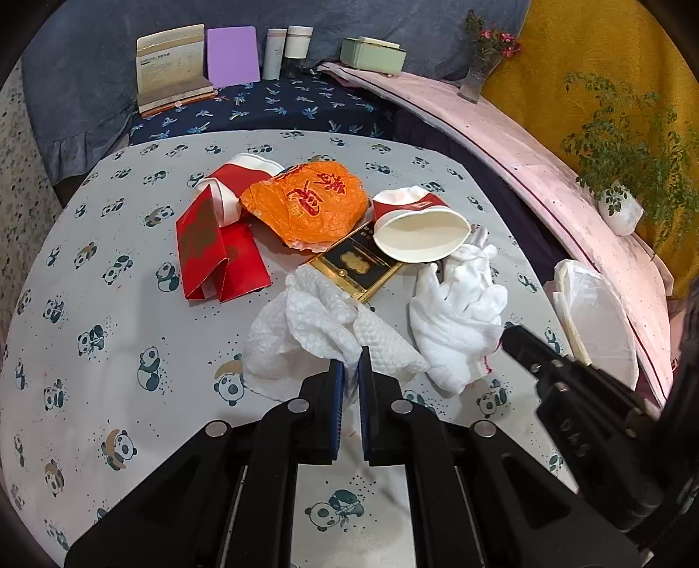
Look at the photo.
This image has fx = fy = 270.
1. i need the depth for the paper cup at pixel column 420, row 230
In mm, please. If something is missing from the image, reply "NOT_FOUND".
222 mm.
